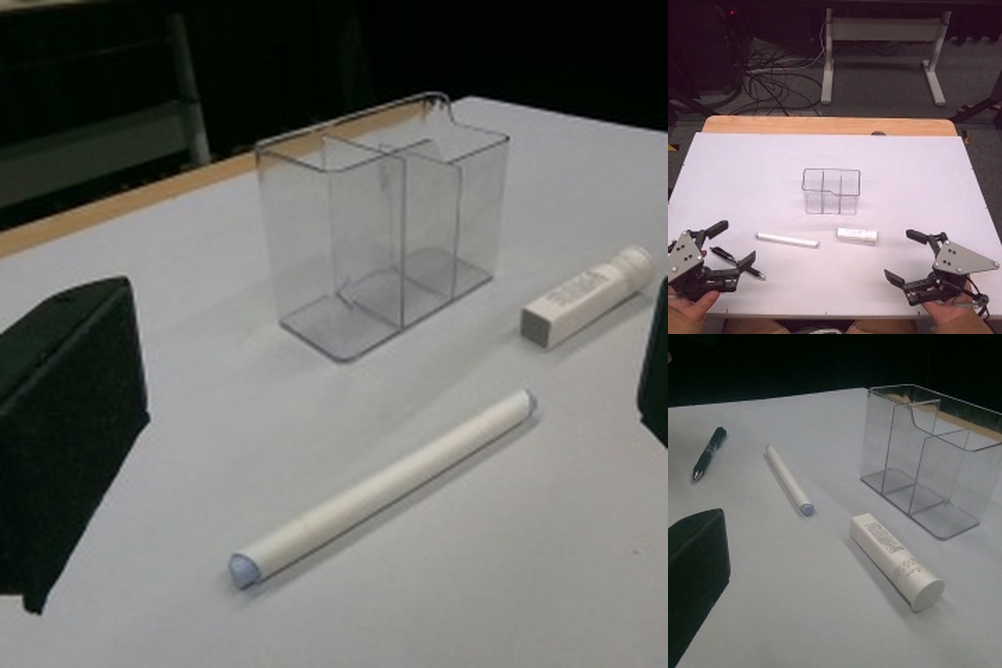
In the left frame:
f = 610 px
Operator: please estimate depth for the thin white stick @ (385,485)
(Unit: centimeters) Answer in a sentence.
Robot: The thin white stick @ (385,485) sits 23.2 cm from the camera.
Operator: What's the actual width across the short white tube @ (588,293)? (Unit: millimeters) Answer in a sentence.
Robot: The estimated width of the short white tube @ (588,293) is 26 mm.
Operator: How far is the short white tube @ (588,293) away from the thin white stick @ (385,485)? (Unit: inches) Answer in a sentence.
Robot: Measured in 3D, the distance from the short white tube @ (588,293) to the thin white stick @ (385,485) is 6.3 in.
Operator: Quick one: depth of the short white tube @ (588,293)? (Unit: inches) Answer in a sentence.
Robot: The depth of the short white tube @ (588,293) is 12.5 in.
